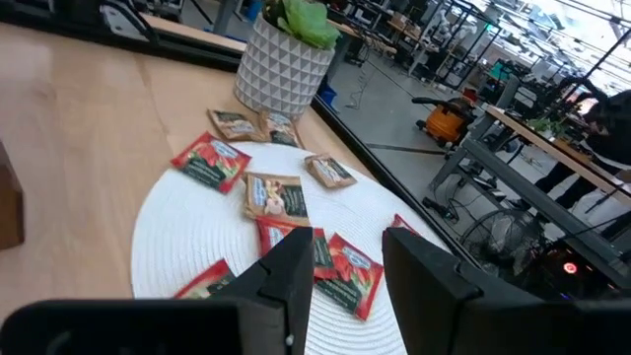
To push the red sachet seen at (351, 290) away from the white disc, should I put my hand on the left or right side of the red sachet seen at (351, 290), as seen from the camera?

Left

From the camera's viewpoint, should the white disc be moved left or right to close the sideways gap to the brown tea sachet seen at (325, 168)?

Right

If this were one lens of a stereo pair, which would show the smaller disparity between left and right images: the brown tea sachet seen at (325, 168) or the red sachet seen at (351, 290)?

The brown tea sachet

